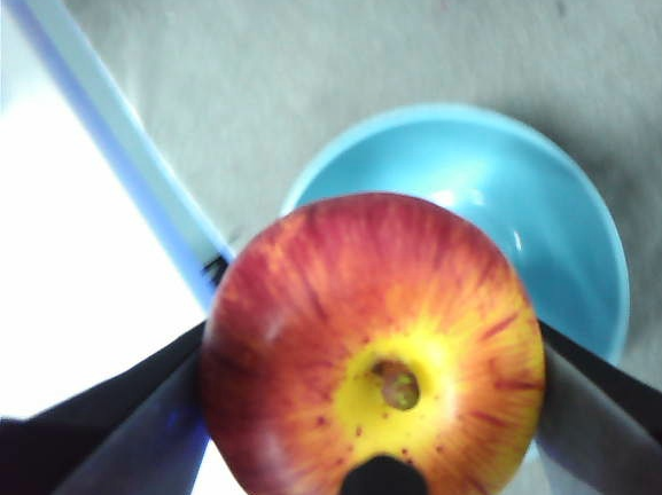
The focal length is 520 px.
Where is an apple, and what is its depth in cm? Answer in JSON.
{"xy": [373, 330], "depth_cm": 8.8}
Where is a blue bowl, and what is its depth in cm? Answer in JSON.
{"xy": [465, 158], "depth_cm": 19.7}
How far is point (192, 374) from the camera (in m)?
0.100
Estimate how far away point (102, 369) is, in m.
0.257
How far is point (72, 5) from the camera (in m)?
0.255
